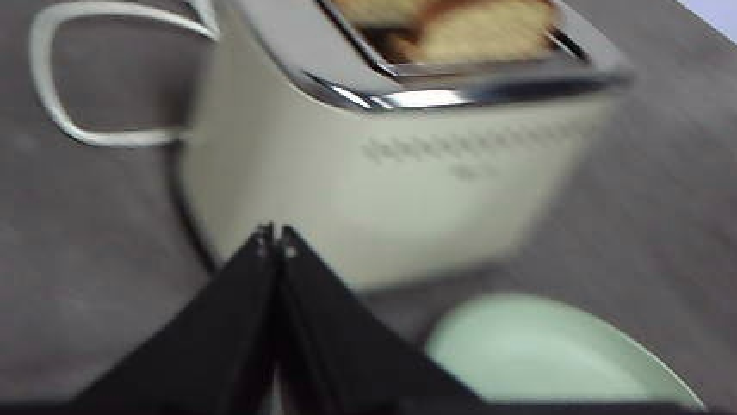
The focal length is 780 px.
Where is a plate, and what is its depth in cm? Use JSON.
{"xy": [515, 346], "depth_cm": 51.4}
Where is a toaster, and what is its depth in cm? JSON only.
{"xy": [417, 171], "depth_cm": 43.0}
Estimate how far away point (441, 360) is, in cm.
48.3
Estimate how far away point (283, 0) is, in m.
0.45
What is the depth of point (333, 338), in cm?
9.1
